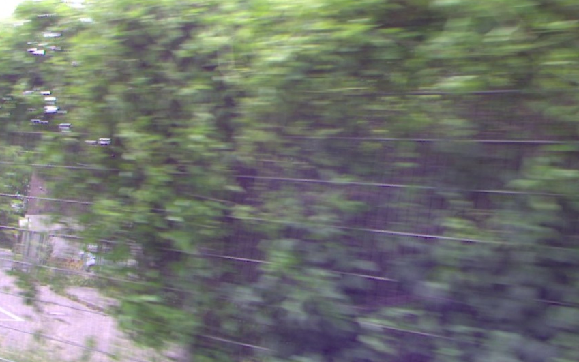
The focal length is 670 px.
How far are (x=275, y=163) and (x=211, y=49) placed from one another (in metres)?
0.65

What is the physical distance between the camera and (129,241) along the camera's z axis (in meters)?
3.77

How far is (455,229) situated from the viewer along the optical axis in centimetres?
265

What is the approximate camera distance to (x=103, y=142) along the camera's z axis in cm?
400

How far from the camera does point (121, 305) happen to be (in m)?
3.39

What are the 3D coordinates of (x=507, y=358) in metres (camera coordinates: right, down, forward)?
(0.77, 0.60, 2.31)

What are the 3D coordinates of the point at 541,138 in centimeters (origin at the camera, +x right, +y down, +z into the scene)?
(102, -17, 274)

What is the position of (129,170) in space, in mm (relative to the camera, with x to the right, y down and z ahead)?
(-845, -51, 3604)

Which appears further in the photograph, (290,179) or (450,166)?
(290,179)

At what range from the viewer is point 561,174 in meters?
2.43

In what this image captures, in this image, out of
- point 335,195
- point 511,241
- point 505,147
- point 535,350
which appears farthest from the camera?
point 335,195

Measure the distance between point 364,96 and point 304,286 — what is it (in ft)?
2.84

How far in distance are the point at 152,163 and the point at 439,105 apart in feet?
4.99

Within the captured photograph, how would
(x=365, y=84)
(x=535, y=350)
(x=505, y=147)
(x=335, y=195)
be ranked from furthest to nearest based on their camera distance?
(x=365, y=84), (x=335, y=195), (x=505, y=147), (x=535, y=350)

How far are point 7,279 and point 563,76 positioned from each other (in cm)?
348

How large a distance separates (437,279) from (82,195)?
2254mm

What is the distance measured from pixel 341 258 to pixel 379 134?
834 mm

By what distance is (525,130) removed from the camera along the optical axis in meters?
2.68

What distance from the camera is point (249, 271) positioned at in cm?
337

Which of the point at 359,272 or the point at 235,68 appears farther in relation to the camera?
the point at 235,68

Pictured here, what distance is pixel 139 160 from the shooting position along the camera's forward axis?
3.54 metres

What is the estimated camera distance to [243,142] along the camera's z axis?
3.34 meters

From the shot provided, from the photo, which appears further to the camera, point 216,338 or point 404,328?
point 216,338
